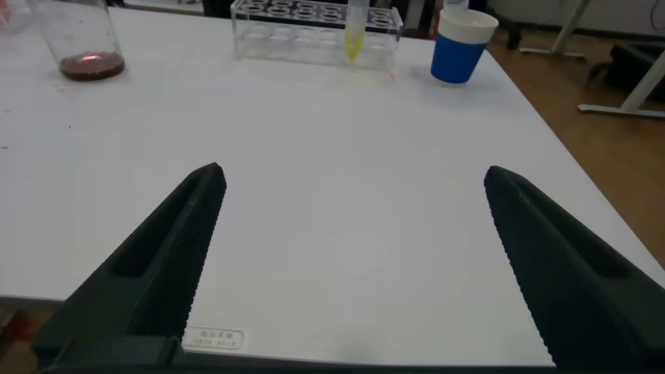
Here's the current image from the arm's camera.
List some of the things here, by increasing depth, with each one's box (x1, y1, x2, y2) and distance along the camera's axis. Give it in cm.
1. clear glass beaker: [28, 0, 125, 81], 38.5 cm
2. blue and white cup: [431, 8, 499, 84], 44.1 cm
3. plastic centrifuge tube: [345, 0, 369, 61], 48.6 cm

